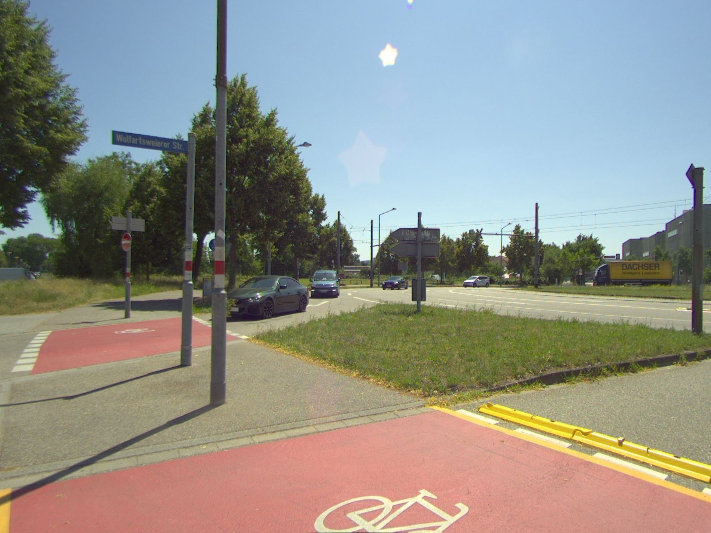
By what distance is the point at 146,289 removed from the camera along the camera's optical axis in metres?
27.6

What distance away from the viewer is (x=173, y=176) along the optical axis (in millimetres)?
23373

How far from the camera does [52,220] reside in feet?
119

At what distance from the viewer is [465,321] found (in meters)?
11.2

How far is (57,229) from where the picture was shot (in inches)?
1535

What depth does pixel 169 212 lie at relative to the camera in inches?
953

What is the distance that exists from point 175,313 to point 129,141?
949cm

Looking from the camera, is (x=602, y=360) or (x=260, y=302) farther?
(x=260, y=302)

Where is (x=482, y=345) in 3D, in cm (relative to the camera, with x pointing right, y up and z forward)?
(222, -133, 759)

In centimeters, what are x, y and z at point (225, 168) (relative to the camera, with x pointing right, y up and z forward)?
(-657, 480, 2233)

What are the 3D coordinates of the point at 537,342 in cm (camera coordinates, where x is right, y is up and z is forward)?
(317, -126, 754)

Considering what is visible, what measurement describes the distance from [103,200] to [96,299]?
18.5 metres

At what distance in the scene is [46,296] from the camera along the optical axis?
1892 cm

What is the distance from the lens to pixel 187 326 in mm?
11449

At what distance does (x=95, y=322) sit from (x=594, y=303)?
756 inches

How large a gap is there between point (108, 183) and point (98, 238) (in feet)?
14.8

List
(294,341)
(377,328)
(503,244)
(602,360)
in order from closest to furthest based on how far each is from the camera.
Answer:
1. (602,360)
2. (294,341)
3. (377,328)
4. (503,244)

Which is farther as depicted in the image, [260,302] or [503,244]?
[503,244]

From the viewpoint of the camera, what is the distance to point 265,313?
15.0 meters

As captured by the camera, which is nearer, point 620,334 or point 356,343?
point 356,343

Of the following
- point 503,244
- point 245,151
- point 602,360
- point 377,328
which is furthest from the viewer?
point 503,244

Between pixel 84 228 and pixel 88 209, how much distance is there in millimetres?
2098

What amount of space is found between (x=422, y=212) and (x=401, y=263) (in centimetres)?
4954
